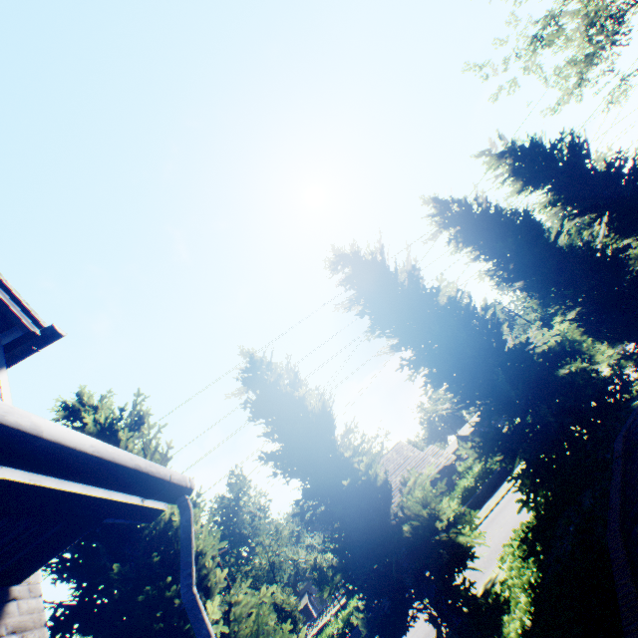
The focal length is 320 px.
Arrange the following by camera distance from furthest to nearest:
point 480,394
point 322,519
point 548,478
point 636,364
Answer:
point 636,364 > point 480,394 > point 322,519 > point 548,478

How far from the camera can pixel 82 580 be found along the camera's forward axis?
754 cm

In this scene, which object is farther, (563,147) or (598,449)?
(563,147)

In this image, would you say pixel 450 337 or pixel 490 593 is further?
pixel 450 337

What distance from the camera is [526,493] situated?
823 centimetres

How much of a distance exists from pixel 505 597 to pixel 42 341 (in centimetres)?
911

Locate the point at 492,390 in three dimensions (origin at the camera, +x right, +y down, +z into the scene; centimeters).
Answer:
(512, 210, 939)

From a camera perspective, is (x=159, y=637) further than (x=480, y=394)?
No

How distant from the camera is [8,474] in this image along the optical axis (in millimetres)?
1640

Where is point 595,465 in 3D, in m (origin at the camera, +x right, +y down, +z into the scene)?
(5.11, 2.70, 5.89)

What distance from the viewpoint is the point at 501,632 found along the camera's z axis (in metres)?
5.30

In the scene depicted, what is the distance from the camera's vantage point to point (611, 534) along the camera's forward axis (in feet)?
12.0

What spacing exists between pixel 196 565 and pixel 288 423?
13.3 feet

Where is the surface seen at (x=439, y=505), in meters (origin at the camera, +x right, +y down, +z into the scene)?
(3.31, 5.15, 8.78)

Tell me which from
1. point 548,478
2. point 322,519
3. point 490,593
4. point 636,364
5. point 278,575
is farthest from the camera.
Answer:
point 278,575

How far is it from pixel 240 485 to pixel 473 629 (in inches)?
3247

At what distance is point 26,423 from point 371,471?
8.19 metres

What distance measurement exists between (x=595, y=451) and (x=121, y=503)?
26.9 feet

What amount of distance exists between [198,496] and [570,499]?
31.8 ft

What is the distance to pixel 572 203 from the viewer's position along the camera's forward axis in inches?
602

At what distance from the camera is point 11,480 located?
5.39 ft

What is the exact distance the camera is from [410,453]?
100ft

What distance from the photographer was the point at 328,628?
20203 mm
